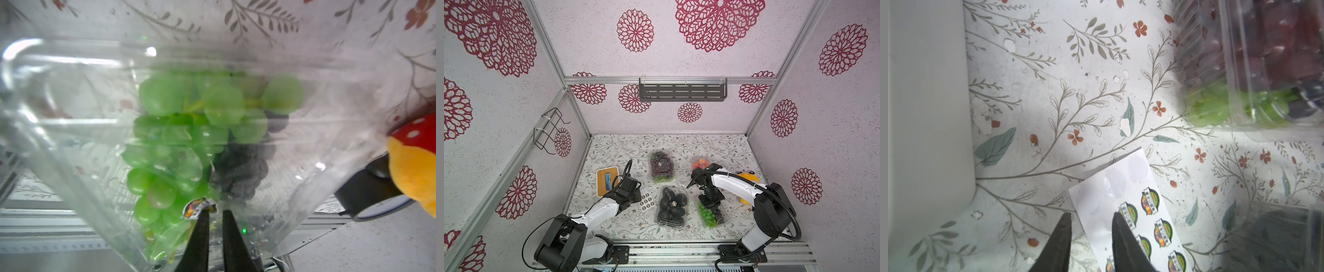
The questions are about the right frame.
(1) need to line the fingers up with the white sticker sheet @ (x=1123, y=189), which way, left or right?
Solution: right
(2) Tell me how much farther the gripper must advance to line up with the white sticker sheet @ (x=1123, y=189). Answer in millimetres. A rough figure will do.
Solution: 34mm
